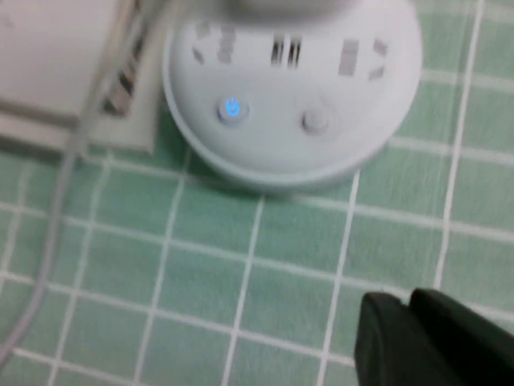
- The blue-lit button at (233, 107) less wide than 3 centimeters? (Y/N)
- Y
